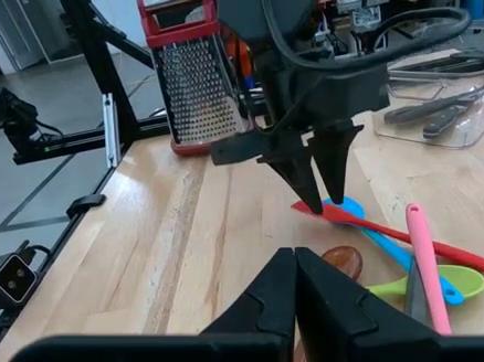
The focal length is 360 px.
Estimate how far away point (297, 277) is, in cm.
8.4
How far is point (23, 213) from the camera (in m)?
2.630
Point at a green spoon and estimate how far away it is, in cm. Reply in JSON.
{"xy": [462, 276], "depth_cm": 30.3}
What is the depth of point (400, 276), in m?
0.331
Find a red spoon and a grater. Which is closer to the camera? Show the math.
Red spoon: pixel (335, 214), depth ≈ 40.6 cm
Grater: pixel (192, 66), depth ≈ 58.2 cm
Compare the depths: 40.6 < 58.2
Closer to the camera: red spoon
